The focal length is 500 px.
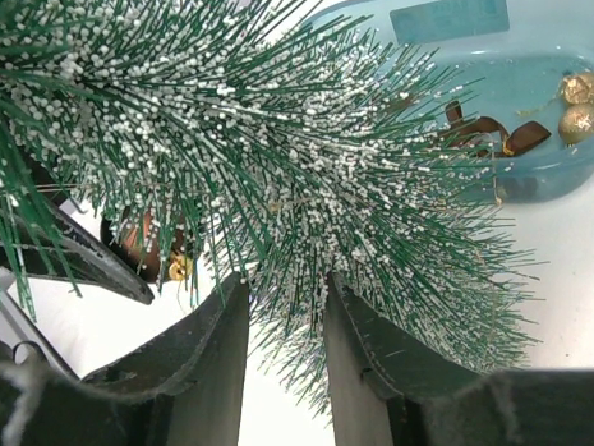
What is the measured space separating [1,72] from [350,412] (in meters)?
0.084

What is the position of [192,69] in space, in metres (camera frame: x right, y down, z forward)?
(-0.022, -0.032, 0.105)

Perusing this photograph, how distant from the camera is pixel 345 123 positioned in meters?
0.132

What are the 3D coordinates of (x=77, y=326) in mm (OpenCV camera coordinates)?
(-271, 127, 607)

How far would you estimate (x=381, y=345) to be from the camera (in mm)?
89

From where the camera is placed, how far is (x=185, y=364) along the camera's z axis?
80mm

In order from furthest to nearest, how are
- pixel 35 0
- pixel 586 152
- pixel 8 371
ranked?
pixel 586 152 > pixel 35 0 > pixel 8 371

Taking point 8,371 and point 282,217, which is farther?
point 282,217

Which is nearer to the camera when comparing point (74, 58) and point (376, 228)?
point (74, 58)

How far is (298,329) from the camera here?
0.179 metres

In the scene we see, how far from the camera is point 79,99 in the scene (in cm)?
9.7

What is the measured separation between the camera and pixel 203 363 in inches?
3.18

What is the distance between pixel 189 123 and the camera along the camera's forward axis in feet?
0.352

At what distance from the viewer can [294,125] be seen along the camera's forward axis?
0.122m

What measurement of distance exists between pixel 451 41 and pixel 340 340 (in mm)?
551

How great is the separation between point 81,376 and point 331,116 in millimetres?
539

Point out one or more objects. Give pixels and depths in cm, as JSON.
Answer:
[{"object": "tree", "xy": [258, 134], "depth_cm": 11.7}]
